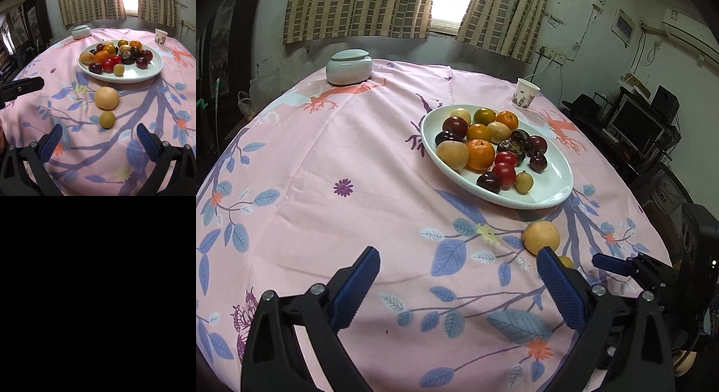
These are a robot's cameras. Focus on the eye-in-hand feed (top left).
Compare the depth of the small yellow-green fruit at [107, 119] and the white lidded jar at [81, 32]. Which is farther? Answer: white lidded jar
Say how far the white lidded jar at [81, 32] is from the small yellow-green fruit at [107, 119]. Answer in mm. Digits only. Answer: 601
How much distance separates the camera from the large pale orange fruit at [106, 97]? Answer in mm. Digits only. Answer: 155
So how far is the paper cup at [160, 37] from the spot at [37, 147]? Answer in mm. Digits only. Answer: 563
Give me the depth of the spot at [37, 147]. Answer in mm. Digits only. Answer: 62
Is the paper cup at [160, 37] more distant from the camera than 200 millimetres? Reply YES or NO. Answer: YES
